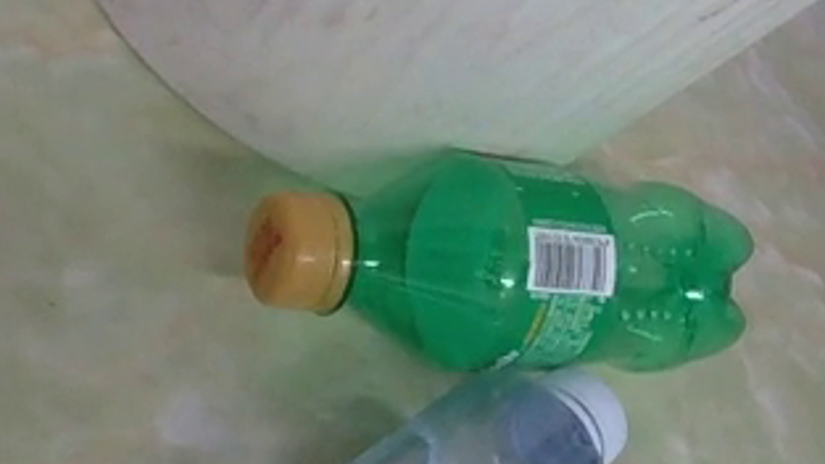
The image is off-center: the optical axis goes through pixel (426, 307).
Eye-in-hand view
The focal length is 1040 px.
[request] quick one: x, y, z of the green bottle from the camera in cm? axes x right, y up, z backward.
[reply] (1.7, 1.2, -27.0)
